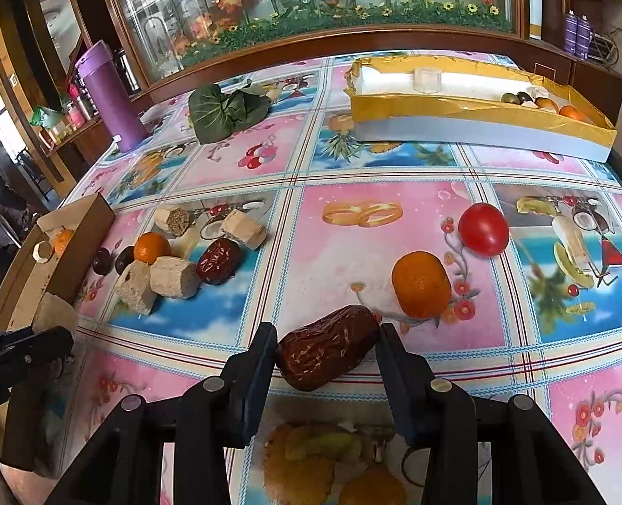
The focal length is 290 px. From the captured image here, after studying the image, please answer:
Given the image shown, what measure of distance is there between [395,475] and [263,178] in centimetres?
23.4

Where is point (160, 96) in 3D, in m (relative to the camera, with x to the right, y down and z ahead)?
(-0.780, -0.801, 1.162)

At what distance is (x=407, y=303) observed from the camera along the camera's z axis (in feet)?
0.420

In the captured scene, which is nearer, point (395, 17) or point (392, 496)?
point (392, 496)

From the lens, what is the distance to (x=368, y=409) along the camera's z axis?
115 millimetres

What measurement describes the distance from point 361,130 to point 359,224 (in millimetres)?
103

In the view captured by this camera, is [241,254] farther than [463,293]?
Yes

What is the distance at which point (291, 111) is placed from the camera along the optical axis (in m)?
0.332

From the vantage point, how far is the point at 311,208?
0.205 metres

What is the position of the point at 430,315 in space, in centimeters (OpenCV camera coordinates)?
(5.8, 3.1, 12.9)

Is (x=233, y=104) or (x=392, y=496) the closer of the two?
(x=392, y=496)

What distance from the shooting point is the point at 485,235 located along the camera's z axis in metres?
0.136

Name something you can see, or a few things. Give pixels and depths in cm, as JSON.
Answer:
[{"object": "wrinkled red date", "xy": [328, 353], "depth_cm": 10.1}, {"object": "mandarin", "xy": [422, 285], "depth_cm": 12.3}, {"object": "yellow box", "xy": [482, 119], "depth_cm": 19.2}, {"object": "tomato", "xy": [483, 228], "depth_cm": 13.6}]

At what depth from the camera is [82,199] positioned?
25.6cm

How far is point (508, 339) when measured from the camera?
4.58 inches

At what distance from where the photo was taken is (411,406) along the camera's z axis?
2.60 inches

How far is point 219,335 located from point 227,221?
72 mm

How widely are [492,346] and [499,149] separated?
19.0 centimetres
